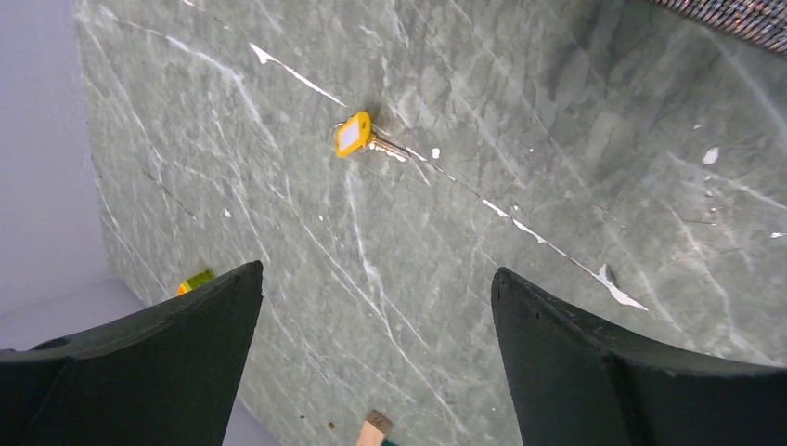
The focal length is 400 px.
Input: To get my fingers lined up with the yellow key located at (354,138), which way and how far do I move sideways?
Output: 2.1 centimetres to the left
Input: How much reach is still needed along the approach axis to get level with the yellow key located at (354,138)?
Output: about 13.7 centimetres
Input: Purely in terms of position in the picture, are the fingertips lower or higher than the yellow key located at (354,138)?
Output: lower
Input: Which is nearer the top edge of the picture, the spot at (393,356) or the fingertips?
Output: the fingertips
